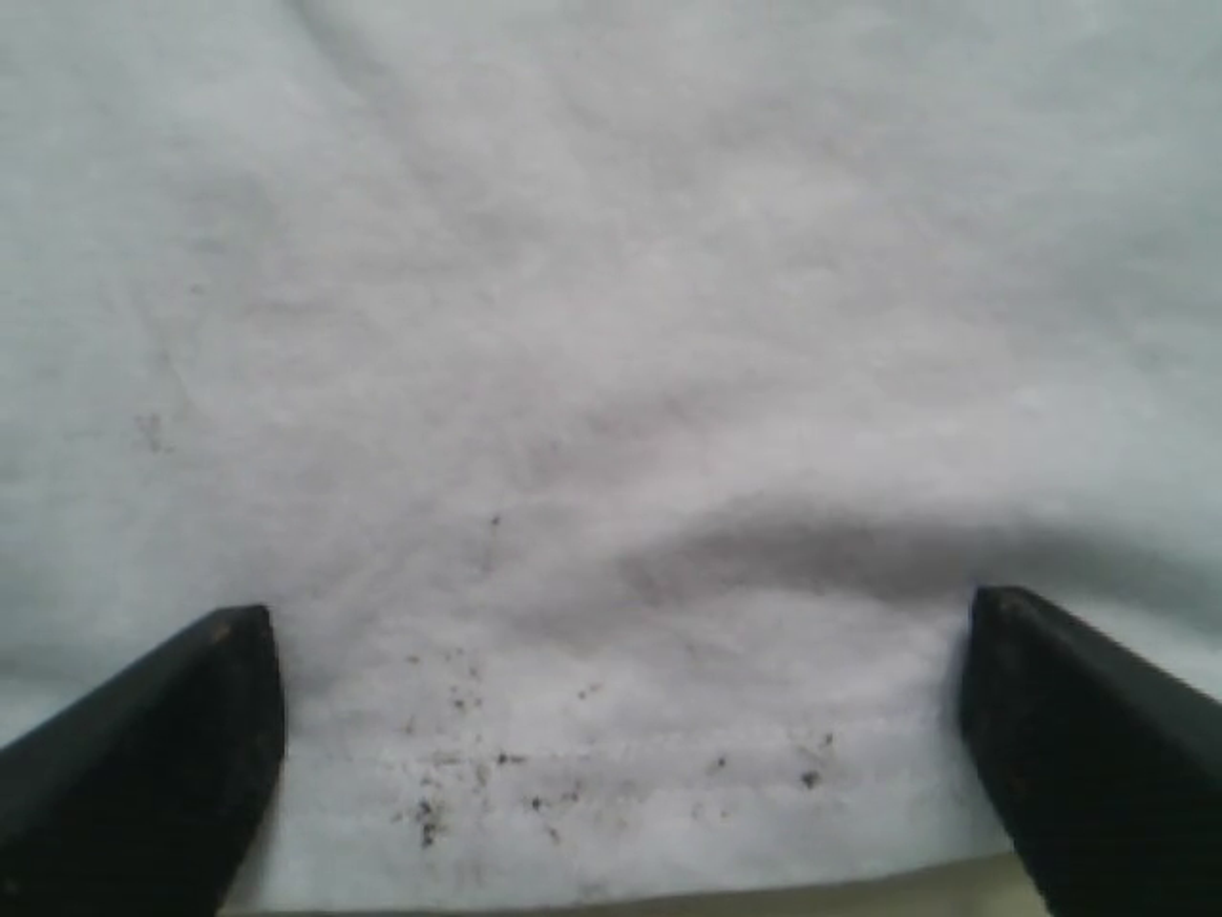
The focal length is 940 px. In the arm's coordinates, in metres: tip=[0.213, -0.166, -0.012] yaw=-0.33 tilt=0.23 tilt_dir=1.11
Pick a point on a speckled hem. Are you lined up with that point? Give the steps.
Speckled hem: pixel (611, 746)
Spot straight below the gripper: (619, 655)
Error right in the image ≈ -0.001 m
Error up in the image ≈ -0.012 m
Image right, in the arm's axes = (cos(yaw), sin(yaw)) = (cos(-0.33), sin(-0.33)) = (0.946, -0.324)
Image up, in the arm's axes = (-sin(yaw), cos(yaw)) = (0.324, 0.946)
Move = error right × image right + error up × image up = -0.001 × (0.946, -0.324) + (-0.012) × (0.324, 0.946) = (-0.005, -0.011) m
Target = tip + move = (0.213, -0.166) + (-0.005, -0.011) = (0.208, -0.177) m
Length of the move = √((-0.005)² + (-0.011)²) = 0.012 m
Lined up (within 0.02 m)? 0.012 < 0.02, so yes
